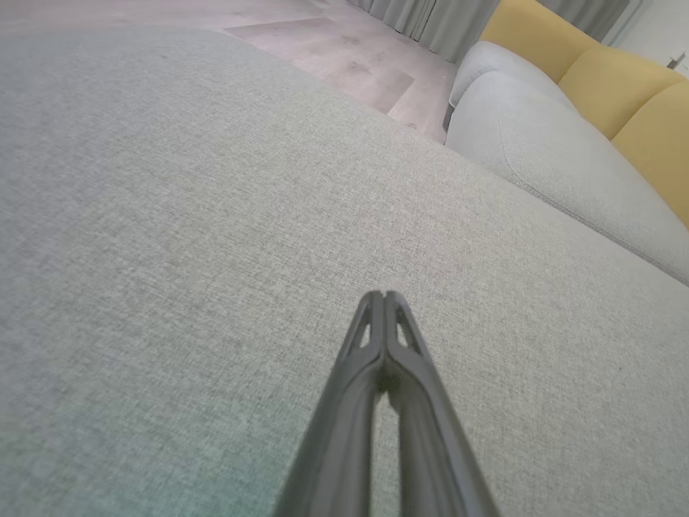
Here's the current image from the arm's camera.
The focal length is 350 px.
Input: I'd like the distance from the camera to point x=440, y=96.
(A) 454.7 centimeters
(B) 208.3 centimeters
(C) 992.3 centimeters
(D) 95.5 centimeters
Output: B
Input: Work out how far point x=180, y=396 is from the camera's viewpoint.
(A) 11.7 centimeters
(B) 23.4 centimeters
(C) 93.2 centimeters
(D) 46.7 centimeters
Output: A
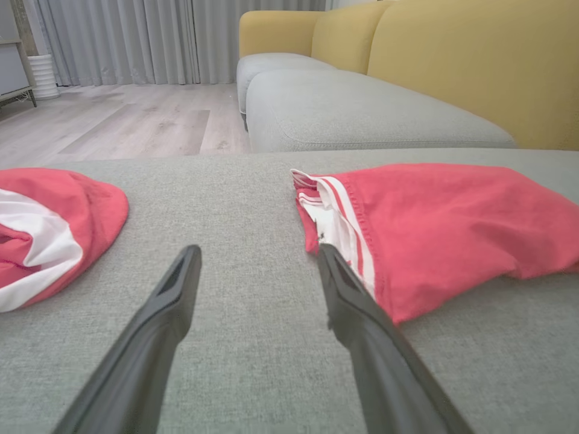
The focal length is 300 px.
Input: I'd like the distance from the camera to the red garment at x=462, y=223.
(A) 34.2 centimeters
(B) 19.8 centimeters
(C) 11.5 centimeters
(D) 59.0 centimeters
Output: B
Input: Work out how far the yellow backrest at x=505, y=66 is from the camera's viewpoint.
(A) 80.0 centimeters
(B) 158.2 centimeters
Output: A
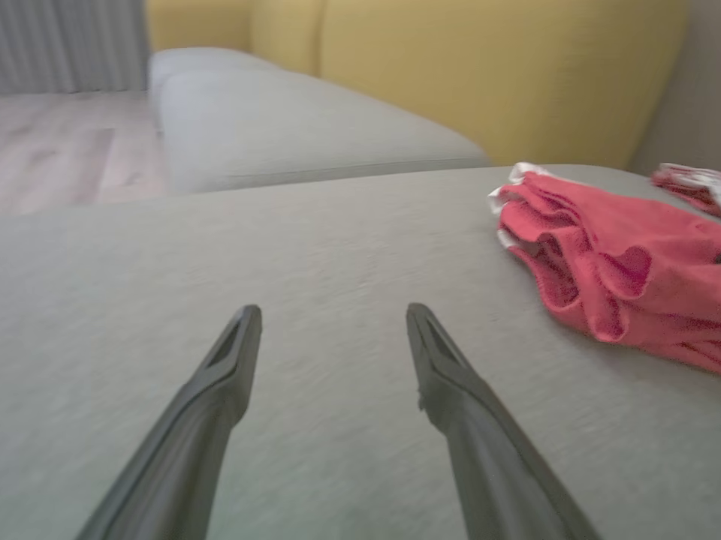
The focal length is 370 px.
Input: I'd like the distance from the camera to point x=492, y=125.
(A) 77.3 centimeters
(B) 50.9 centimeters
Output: A
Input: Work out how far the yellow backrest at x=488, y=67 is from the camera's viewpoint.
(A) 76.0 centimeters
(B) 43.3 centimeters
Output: A
